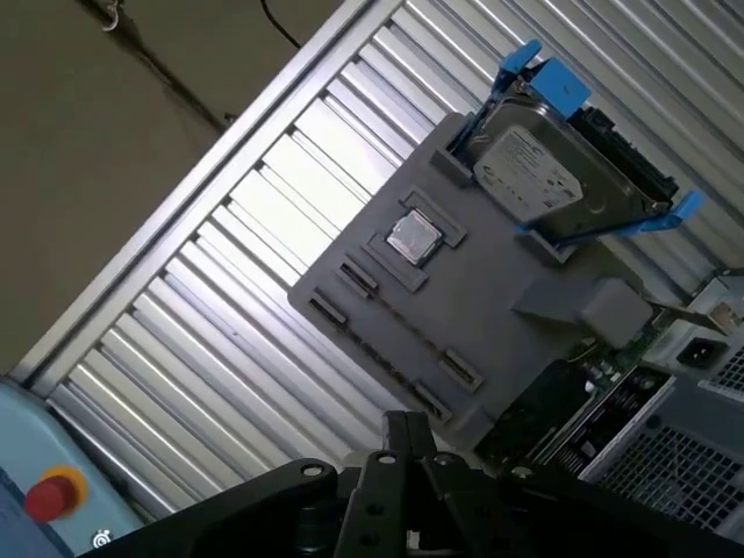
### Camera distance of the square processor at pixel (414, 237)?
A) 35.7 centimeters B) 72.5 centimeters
A

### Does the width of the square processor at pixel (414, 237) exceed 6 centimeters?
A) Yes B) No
B

